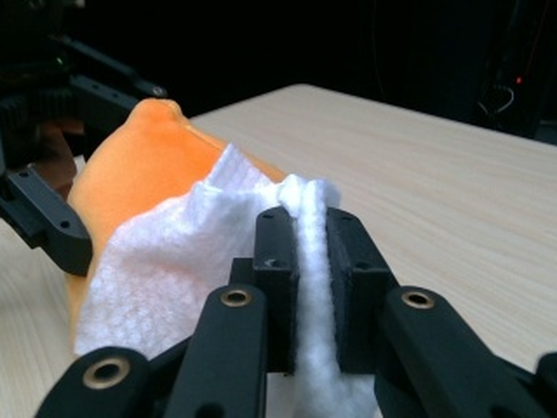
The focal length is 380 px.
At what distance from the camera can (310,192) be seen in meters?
0.12

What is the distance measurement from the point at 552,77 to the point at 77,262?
1589mm

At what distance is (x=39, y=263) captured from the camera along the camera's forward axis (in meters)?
0.33

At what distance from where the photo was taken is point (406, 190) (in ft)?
1.30

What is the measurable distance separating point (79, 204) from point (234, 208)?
0.07 m

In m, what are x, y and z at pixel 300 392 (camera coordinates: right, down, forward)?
(0.004, 0.037, 0.076)

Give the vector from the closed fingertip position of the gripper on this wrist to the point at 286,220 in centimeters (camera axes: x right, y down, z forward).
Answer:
(-0.3, -0.4, -1.8)

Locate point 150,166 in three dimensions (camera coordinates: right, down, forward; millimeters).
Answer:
(-48, -16, 141)

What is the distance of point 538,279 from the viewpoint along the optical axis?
28.2 cm

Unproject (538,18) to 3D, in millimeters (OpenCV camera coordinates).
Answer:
(1021, -749, 1510)

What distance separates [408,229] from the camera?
34.1 cm

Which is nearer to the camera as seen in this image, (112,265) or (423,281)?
(112,265)

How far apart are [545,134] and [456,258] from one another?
173.4 cm

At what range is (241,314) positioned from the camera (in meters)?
0.06

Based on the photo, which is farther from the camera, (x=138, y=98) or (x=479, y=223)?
(x=479, y=223)

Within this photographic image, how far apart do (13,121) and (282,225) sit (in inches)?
5.80

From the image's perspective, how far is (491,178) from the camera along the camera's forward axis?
40.5 cm

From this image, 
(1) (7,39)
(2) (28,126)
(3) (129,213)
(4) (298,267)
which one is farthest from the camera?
(2) (28,126)

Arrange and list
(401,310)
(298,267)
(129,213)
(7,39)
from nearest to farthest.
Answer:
1. (401,310)
2. (298,267)
3. (129,213)
4. (7,39)

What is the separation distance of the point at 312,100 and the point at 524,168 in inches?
13.69

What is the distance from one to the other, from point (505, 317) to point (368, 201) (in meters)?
0.16

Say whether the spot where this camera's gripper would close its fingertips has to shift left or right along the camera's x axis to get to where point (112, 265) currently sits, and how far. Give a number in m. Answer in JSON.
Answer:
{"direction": "left", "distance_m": 0.052}

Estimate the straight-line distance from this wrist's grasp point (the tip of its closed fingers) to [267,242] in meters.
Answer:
0.03

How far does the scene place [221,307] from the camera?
0.211 feet

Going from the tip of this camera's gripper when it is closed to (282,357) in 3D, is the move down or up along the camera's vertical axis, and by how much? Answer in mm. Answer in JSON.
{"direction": "down", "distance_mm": 23}

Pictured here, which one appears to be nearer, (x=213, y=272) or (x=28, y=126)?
(x=213, y=272)

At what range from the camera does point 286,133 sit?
1.775ft
